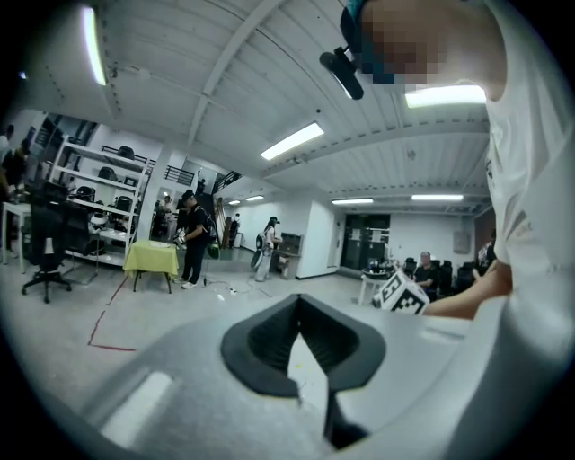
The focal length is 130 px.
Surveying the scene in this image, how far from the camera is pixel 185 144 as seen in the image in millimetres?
2462

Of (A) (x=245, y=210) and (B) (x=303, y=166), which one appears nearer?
(B) (x=303, y=166)

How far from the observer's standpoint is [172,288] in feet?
5.797

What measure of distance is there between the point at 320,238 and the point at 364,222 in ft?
7.536

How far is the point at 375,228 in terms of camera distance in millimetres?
5118

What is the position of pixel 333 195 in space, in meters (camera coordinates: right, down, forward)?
(1.484, -1.201, 4.735)

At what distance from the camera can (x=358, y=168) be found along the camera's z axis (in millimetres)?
2987

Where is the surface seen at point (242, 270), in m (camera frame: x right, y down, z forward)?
(-1.551, 1.302, 3.892)

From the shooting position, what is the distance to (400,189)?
3223 mm

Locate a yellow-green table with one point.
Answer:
[153,258]

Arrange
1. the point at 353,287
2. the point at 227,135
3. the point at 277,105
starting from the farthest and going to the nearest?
the point at 353,287 → the point at 227,135 → the point at 277,105

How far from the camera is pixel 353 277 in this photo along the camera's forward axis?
5.271 metres

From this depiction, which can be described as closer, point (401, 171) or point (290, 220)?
point (401, 171)

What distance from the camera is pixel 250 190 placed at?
5.464 metres

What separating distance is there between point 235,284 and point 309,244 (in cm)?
250.8

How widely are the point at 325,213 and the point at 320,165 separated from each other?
6.618ft

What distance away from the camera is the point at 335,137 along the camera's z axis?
7.091ft

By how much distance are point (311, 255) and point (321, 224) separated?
3.804 feet
